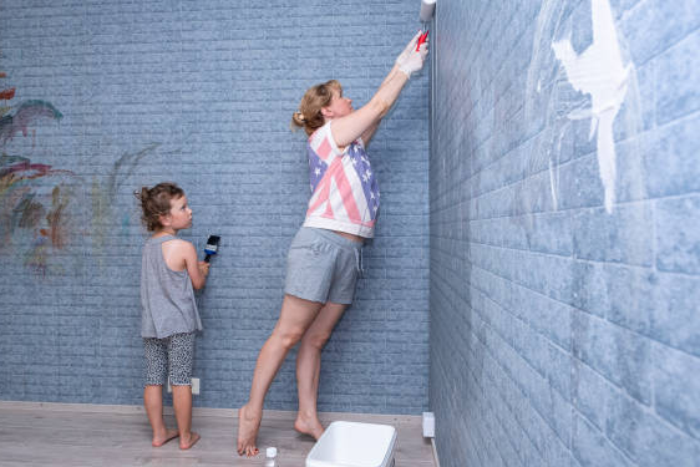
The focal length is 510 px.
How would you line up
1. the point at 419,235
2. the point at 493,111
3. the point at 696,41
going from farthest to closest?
1. the point at 419,235
2. the point at 493,111
3. the point at 696,41

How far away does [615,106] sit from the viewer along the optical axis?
1.43 ft

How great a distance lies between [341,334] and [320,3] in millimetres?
1547

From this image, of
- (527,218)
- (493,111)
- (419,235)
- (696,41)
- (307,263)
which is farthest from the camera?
(419,235)

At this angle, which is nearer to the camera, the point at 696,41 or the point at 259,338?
the point at 696,41

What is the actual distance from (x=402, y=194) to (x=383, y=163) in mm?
171

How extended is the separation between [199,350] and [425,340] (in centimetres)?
107

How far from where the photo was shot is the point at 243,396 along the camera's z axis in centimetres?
244

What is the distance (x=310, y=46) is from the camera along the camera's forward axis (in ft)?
7.88

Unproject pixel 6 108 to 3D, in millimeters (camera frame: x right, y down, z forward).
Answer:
(-1729, -628, 2570)

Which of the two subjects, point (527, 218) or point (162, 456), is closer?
point (527, 218)

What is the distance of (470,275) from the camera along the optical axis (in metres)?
1.20

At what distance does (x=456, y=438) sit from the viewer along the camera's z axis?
139 centimetres

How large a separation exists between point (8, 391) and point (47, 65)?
5.44ft

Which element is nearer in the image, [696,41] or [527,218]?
[696,41]

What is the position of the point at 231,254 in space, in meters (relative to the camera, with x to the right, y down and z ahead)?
(-0.57, 0.10, 2.44)

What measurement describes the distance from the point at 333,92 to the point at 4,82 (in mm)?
1772

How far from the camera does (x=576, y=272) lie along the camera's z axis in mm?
527

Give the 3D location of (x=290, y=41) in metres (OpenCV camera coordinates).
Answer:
(-0.28, -0.90, 2.42)

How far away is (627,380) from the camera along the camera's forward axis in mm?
420

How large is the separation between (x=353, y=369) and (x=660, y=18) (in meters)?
2.18

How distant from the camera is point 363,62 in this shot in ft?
7.77

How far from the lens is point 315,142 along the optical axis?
198 centimetres
